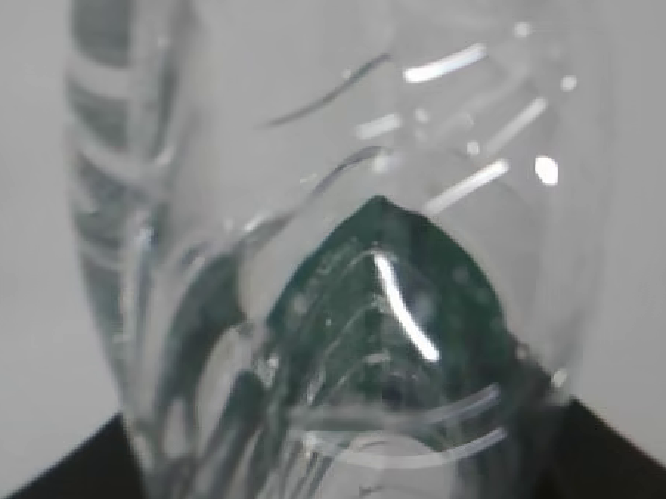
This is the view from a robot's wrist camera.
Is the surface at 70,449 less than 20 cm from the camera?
No
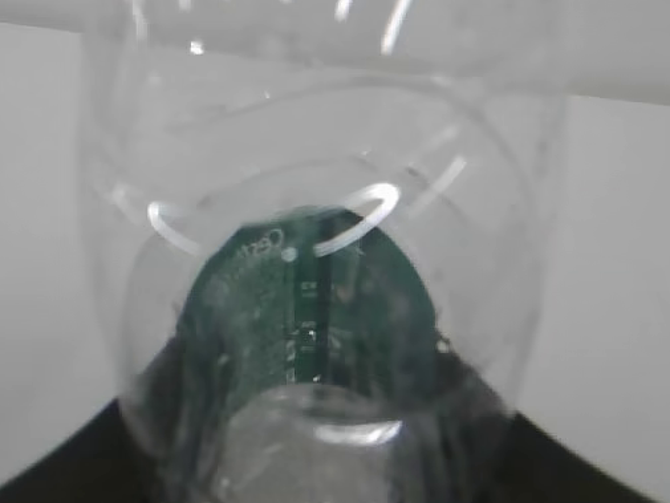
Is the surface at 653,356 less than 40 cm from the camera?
Yes
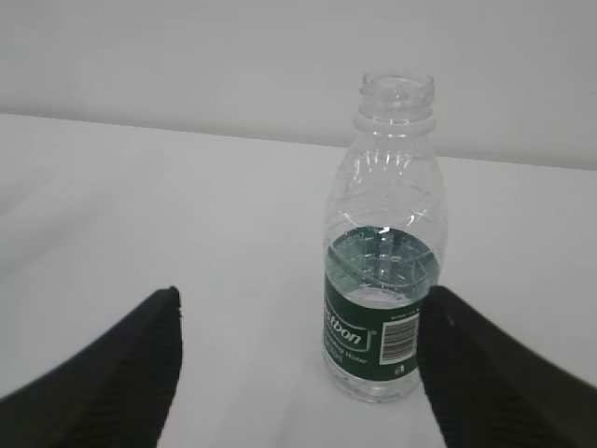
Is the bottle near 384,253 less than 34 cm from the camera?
Yes
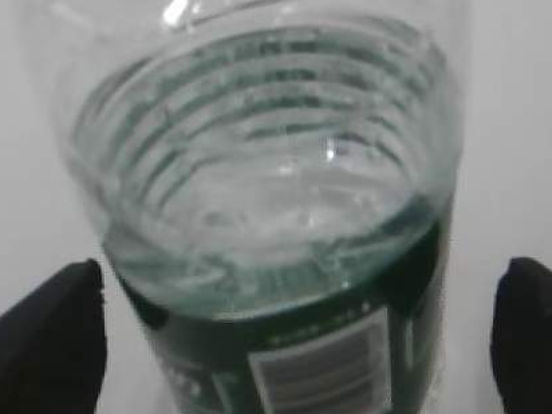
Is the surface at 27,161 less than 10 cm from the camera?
No
